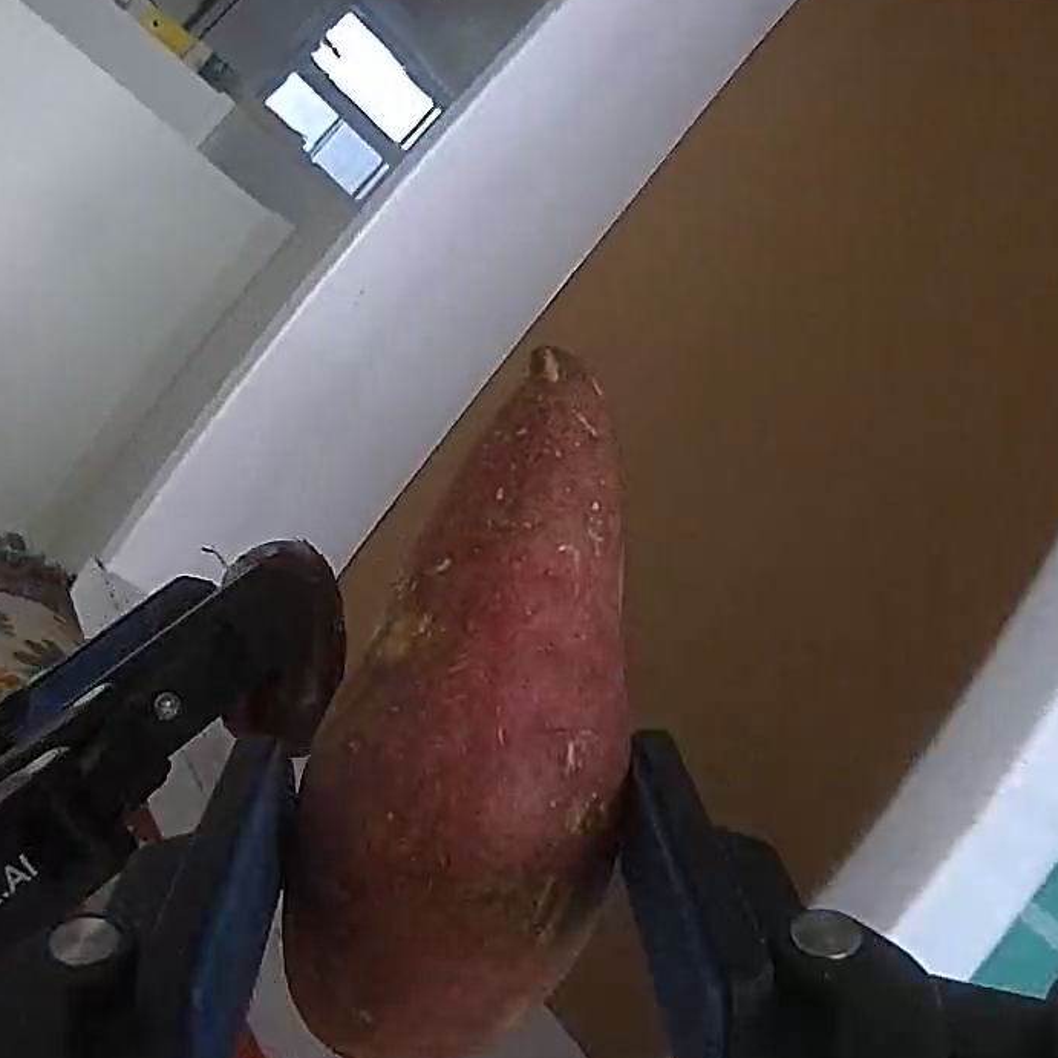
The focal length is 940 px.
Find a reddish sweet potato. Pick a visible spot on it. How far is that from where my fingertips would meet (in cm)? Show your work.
Where the fingertips would meet: pixel (454, 777), depth: about 12.9 cm
Reddish sweet potato: pixel (453, 850), depth: about 9.1 cm
Ahead = object depth - fingertip depth = 9.1 - 12.9 = -3.8 cm
Right of the fingertips: about 0.0 cm
Down from the fingertips: about -0.3 cm
Distance = sqrt(ahead^2 + right^2 + down^2) = sqrt((-3.8)^2 + 0.0^2 + (-0.3)^2) = 3.8 cm
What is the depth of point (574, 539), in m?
0.108
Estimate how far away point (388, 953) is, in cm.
9.4
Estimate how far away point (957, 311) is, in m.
0.261
